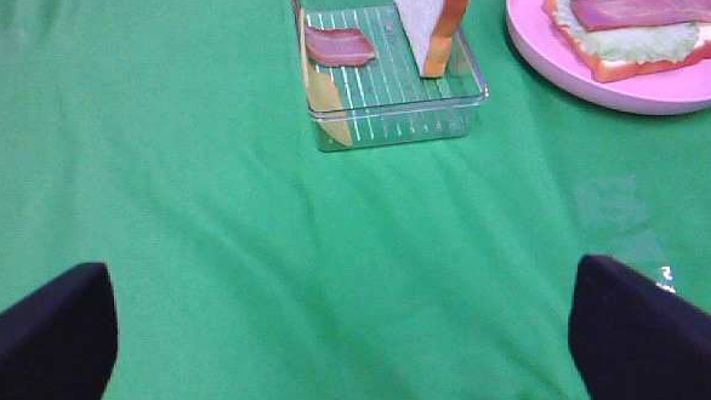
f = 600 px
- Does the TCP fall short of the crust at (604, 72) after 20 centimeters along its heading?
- yes
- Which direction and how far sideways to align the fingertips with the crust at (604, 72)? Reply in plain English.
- 22.1 centimeters to the right to line up with the crust at (604, 72).
